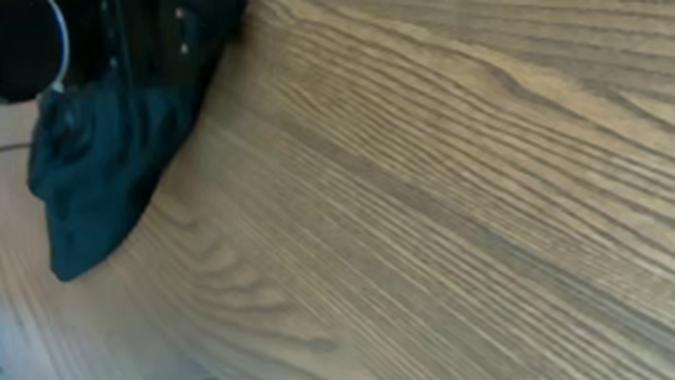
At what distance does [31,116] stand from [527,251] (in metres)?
0.711

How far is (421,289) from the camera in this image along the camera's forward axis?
0.356 meters

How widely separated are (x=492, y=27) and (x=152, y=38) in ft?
0.705

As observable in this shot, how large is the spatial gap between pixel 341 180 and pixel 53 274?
0.421 meters

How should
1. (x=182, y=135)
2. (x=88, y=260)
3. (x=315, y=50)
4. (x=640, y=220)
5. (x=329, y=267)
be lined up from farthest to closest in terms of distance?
(x=88, y=260) > (x=182, y=135) > (x=315, y=50) > (x=329, y=267) > (x=640, y=220)

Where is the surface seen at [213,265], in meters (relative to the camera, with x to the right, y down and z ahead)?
(-0.075, 0.047, 0.516)

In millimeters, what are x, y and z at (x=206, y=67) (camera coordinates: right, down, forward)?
(-88, -87, 564)

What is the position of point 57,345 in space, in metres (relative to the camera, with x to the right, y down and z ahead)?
(-0.228, 0.130, 0.715)

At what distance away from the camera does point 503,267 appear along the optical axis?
31.7 centimetres

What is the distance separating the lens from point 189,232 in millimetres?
547

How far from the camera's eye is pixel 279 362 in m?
0.442

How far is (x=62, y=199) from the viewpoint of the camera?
0.706 m

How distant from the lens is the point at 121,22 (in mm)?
450

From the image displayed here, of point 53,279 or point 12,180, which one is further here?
point 12,180

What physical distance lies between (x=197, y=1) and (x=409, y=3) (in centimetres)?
15.6

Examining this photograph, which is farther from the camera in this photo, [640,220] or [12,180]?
[12,180]

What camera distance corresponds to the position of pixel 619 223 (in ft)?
0.894

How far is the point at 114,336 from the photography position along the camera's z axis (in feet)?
2.046

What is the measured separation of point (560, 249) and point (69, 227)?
507mm

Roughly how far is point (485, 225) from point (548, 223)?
36 mm

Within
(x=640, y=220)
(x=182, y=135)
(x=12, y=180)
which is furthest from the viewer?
(x=12, y=180)

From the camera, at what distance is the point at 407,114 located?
38.0 cm

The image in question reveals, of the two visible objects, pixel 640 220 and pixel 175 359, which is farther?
pixel 175 359
